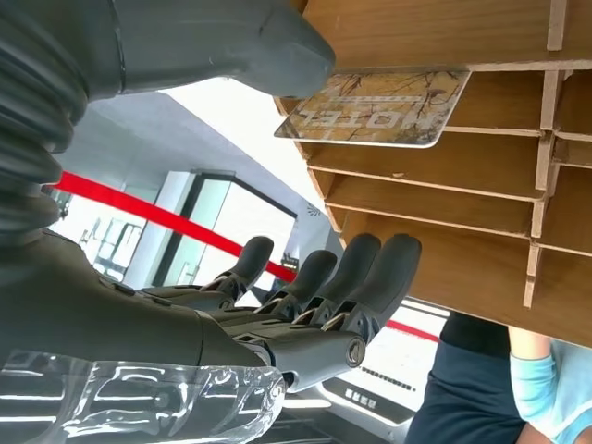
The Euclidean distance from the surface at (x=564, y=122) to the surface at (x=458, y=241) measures 106 millimeters.
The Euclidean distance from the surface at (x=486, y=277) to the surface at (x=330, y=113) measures 128 millimeters.
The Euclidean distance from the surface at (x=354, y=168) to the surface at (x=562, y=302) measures 116 millimeters.
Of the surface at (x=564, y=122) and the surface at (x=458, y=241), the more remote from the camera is the surface at (x=458, y=241).
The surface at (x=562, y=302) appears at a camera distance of 175 millimeters.
